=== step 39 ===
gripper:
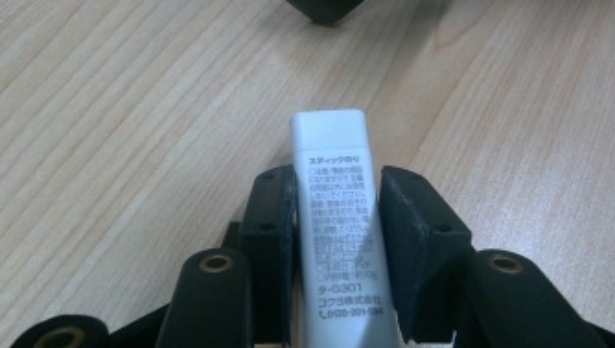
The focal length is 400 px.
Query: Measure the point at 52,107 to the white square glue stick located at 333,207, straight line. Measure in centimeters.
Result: Just about 10.1 cm.
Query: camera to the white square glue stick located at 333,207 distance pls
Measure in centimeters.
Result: That's 8.8 cm.
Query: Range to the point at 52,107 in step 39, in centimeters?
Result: Maybe 12.8 cm.
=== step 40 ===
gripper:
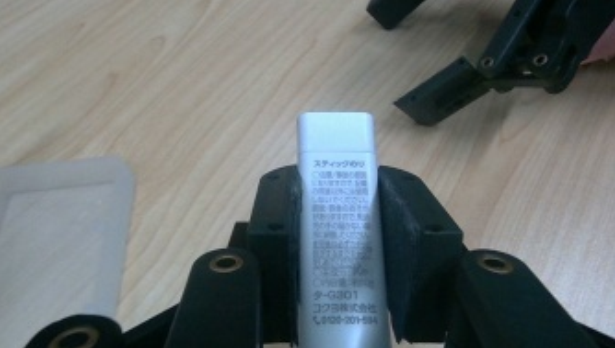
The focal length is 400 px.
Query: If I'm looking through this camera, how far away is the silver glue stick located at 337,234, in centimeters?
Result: Roughly 9.2 cm.
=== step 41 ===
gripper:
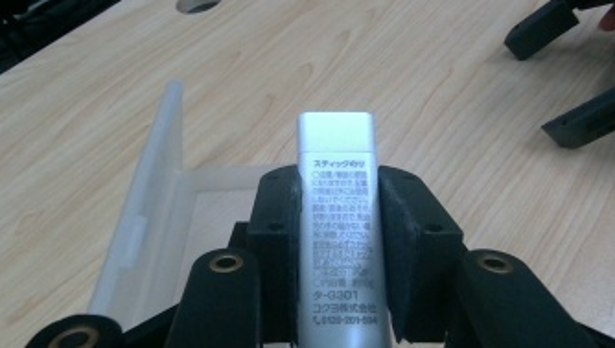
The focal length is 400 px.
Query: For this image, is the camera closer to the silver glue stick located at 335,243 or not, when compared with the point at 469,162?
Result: yes
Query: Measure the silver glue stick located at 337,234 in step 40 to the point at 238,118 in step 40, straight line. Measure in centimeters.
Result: I'd say 15.0 cm.
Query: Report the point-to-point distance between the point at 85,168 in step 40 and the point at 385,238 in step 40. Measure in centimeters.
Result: They're about 18.2 cm apart.
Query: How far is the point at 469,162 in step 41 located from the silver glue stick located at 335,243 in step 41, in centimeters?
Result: It's about 17.2 cm.
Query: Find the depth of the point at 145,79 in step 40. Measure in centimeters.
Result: Estimated at 24.9 cm.
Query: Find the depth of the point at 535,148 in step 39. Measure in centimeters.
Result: It's roughly 12.2 cm from the lens.
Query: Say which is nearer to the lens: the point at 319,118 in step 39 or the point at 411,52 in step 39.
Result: The point at 319,118 in step 39 is closest.
